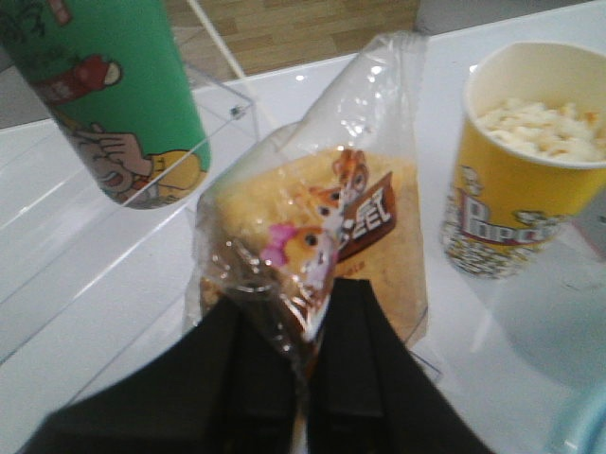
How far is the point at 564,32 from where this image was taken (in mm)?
623

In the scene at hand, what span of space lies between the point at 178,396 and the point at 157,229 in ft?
1.48

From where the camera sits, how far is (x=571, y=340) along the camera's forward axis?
0.39 m

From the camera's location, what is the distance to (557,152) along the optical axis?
1.023 feet

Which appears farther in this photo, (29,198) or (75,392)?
(29,198)

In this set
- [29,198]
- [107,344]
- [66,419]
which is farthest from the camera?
[29,198]

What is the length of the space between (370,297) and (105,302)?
408 millimetres

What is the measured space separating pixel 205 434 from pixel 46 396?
16.48 inches

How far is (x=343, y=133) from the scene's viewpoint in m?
0.13

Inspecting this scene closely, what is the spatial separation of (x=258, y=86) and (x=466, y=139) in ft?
1.22

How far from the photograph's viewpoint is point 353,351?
0.08 m

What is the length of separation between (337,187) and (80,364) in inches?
15.38

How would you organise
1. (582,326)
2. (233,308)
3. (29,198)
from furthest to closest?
(29,198) > (582,326) > (233,308)

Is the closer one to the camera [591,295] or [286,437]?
[286,437]

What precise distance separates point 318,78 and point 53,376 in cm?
45.1

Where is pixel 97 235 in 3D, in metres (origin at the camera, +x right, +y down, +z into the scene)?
(-0.220, 0.032, 0.498)

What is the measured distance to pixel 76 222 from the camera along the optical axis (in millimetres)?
511

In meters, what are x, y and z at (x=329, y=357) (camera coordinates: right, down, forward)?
(0.004, 0.027, 0.082)

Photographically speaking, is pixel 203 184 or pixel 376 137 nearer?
pixel 376 137

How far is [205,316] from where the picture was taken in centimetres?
9.1

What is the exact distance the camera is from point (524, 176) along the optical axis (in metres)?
0.29

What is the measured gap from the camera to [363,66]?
0.451ft

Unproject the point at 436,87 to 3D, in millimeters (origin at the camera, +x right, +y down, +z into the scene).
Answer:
(163, -146, 575)
